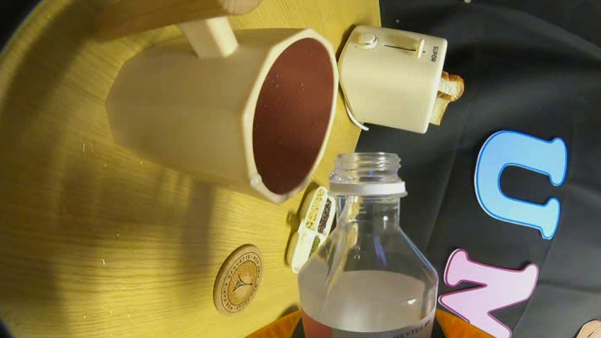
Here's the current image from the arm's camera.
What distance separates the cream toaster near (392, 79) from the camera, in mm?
380 millimetres.

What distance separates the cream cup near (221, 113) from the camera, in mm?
88 millimetres.

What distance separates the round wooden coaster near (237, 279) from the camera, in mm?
265 millimetres.

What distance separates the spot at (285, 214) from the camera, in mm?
369 millimetres.

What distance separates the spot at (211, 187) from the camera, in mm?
228 millimetres.

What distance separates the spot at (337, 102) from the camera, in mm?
468 millimetres.

